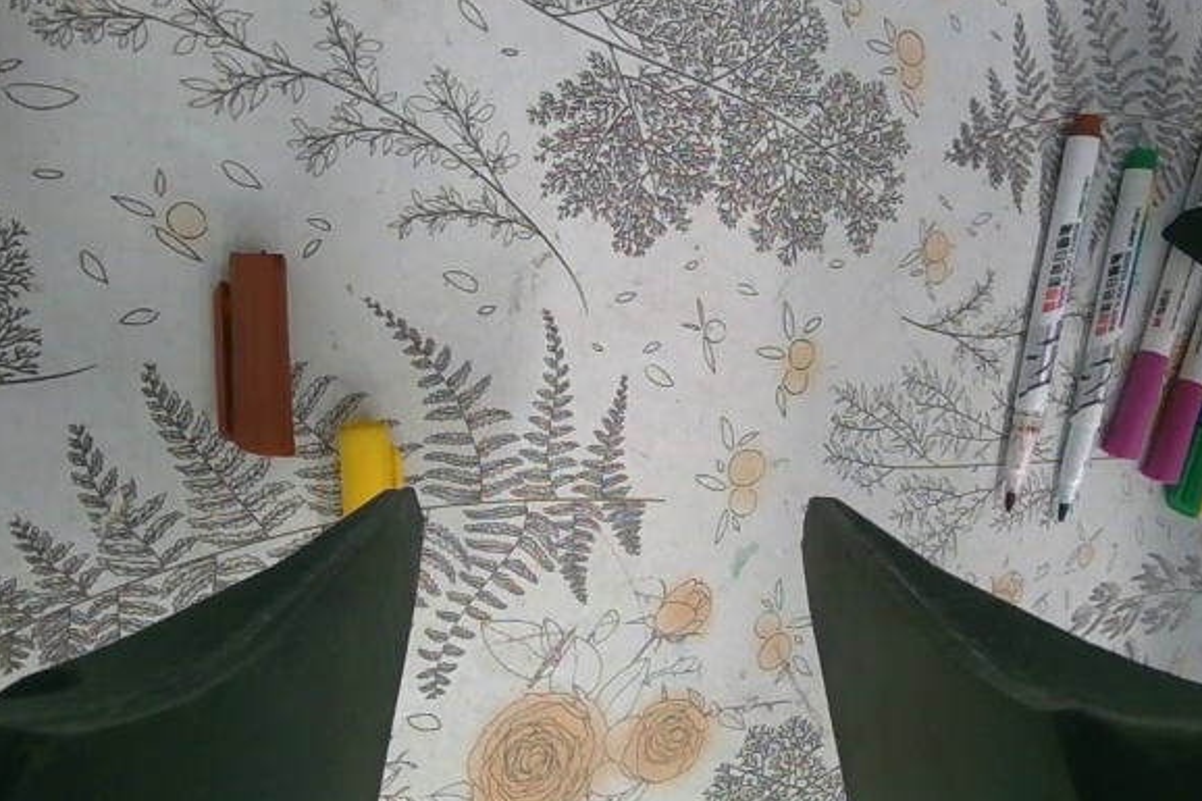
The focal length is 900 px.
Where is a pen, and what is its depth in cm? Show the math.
Position in the image: (1082, 146)
Opposite edges: (1007, 510), (1088, 115)
Size in the image = sqrt((1088 - 1007)^2 + (510 - 115)^2) = 403 px
Actual size ≈ 13.5 cm
Depth = focal length * actual size / size in the image = 900 * 13.5 / 403 = 30.1 cm
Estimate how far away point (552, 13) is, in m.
0.208
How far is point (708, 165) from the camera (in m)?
0.235
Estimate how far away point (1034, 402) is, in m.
0.303
